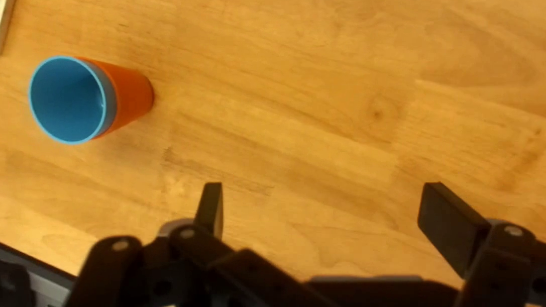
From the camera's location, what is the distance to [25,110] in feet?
1.49

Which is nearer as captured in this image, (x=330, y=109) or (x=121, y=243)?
(x=121, y=243)

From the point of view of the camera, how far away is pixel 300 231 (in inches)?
16.25

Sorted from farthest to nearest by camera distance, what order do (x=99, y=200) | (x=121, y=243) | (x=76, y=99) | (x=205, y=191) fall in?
1. (x=99, y=200)
2. (x=76, y=99)
3. (x=205, y=191)
4. (x=121, y=243)

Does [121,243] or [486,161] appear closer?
[121,243]

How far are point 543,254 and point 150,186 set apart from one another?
398mm

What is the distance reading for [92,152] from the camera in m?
0.45

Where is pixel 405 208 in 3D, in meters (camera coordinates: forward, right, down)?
(0.383, 0.135, 0.056)

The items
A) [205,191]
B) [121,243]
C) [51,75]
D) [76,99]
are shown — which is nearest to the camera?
[121,243]

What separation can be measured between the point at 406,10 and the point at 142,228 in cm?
38.1

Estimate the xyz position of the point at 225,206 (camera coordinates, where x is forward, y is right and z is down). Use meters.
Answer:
(0.425, -0.055, 0.062)

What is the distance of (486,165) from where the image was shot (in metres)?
0.36

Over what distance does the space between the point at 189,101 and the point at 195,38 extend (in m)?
0.07

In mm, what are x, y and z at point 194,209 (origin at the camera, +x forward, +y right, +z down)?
(434, -93, 66)

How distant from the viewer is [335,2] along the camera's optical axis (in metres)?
0.35

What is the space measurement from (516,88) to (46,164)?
530mm

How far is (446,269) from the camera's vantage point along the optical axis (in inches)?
15.27

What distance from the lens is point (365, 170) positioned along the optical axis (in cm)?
38.3

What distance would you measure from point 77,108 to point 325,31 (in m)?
0.27

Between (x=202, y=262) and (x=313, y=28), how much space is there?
312 mm

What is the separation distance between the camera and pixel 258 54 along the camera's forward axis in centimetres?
38.0

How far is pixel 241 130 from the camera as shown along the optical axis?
0.40m

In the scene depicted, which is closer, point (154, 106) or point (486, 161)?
point (486, 161)
